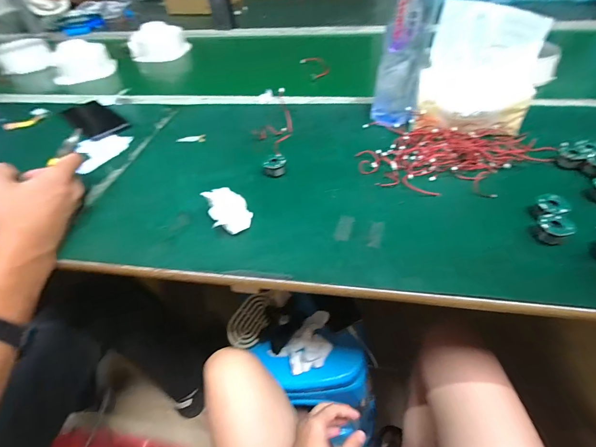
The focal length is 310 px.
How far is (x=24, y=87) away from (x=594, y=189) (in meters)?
1.240

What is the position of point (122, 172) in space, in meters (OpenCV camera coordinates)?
(-0.273, -0.079, 0.500)

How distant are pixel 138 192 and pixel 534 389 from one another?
3.843 ft

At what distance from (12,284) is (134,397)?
747mm

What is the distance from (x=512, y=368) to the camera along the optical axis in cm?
92.4

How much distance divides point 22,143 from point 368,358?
80.5 centimetres

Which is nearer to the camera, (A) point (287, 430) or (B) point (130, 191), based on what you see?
(A) point (287, 430)

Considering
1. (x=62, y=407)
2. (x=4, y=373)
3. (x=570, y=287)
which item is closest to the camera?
(x=4, y=373)

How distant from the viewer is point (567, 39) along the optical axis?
42.93 inches

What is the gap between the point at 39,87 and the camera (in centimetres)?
86.3

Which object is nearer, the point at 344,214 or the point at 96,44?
the point at 344,214

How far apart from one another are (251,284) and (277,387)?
0.212 meters

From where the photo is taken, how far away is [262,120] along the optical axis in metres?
0.570

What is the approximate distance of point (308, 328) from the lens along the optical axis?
2.006 ft

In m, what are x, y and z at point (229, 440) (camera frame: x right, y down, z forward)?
(-0.083, 0.265, 0.383)

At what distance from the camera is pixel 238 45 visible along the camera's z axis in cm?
99.7

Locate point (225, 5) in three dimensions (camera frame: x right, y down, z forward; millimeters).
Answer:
(-220, -669, 971)

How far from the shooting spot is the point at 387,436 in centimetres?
72.0

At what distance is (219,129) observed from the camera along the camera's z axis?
563 millimetres

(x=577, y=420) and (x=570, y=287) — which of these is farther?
(x=577, y=420)

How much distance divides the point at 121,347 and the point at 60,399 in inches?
10.74

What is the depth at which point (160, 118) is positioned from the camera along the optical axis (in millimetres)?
616

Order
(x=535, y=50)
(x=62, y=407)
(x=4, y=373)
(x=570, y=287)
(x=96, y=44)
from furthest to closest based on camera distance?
(x=96, y=44), (x=62, y=407), (x=535, y=50), (x=570, y=287), (x=4, y=373)
